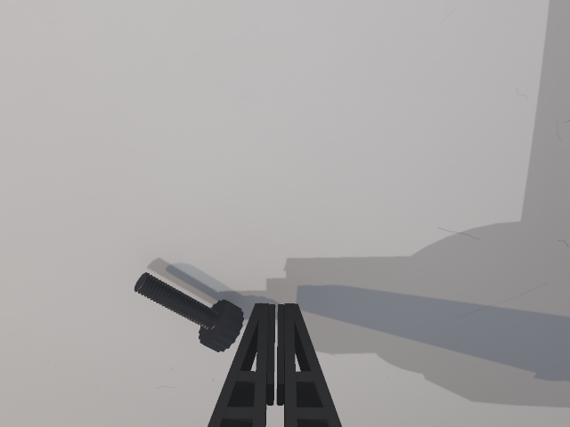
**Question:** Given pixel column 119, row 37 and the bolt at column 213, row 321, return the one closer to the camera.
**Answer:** pixel column 119, row 37

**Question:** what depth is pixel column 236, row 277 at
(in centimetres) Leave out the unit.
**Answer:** 12.4

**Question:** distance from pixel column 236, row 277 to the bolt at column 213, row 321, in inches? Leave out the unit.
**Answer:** 0.6

